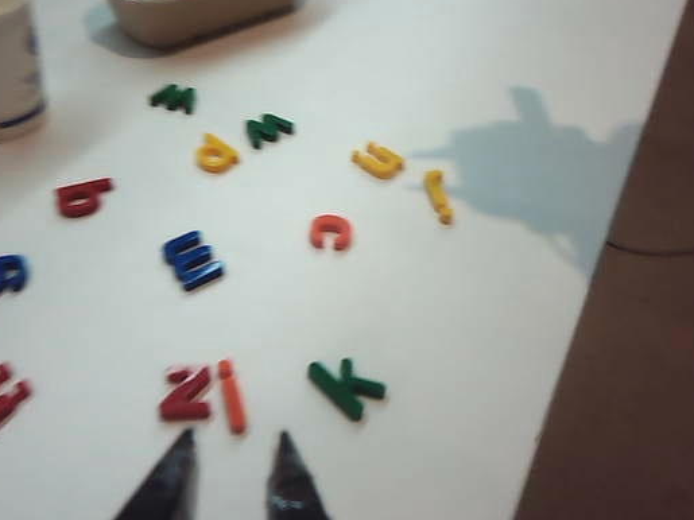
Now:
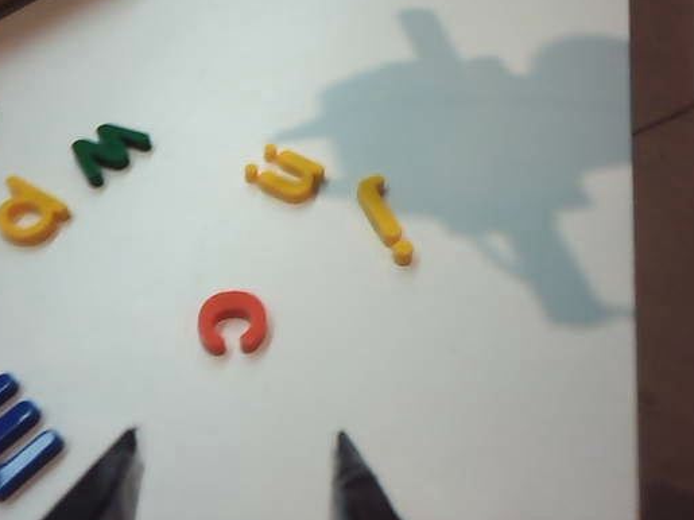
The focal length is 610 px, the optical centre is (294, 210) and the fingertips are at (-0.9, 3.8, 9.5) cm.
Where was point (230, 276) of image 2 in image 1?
[332, 209]
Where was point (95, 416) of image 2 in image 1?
[241, 263]
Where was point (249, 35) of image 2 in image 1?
[369, 76]
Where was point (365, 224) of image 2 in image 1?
[425, 197]
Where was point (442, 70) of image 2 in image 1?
[501, 118]
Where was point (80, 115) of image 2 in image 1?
[252, 105]
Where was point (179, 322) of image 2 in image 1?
[297, 227]
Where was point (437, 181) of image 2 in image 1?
[480, 181]
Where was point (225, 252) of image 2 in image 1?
[331, 197]
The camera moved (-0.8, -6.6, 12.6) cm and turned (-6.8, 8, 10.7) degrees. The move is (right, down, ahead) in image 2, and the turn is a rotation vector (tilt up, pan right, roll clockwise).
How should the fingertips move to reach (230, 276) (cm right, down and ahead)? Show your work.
Match in image 1: (332, 209)
Lens distortion: small
Corrected for the turn = (332, 209) rotated by (6.8, -8, -10.7) degrees = (239, 137)
Shift in y = 137 - 276 = -139 px
Pixels from centre = 137 - 210 = -73 px
Depth = (focal length * move down - pixels from centre * move ahead) / shift = (610 * (-6.6) - (-73) * 12.6) / (-139) = (-4026 - (-919.8)) / (-139) = -3106.2 / (-139) = 22.3 cm
Right of the camera = (x - centre x) * depth / focal length = (230 - 294) * 22.3 / 610 = -2.3 cm
Down from the camera = (y - centre y) * depth / focal length = (276 - 210) * 22.3 / 610 = 2.4 cm
From the fingertips = (right, down, depth) - fingertips = (-2.3, 2.4, 22.3) - (-0.9, 3.8, 9.5) = (-1.4, -1.4, 12.8) cm
Between the fingers? no
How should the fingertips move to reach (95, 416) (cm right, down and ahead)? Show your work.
Match in image 1: (241, 263)
Lens distortion: small
Corrected for the turn = (241, 263) rotated by (6.8, -8, -10.7) degrees = (159, 208)
Shift in y = 208 - 416 = -208 px
Pixels from centre = 208 - 210 = -2 px
Depth = (focal length * move down - pixels from centre * move ahead) / shift = (610 * (-6.6) - (-2) * 12.6) / (-208) = (-4026 - (-25.2)) / (-208) = -4000.8 / (-208) = 19.2 cm
Right of the camera = (x - centre x) * depth / focal length = (95 - 294) * 19.2 / 610 = -6.3 cm
Down from the camera = (y - centre y) * depth / focal length = (416 - 210) * 19.2 / 610 = 6.5 cm
From the fingertips = (right, down, depth) - fingertips = (-6.3, 6.5, 19.2) - (-0.9, 3.8, 9.5) = (-5.4, 2.7, 9.7) cm
Between the fingers? no
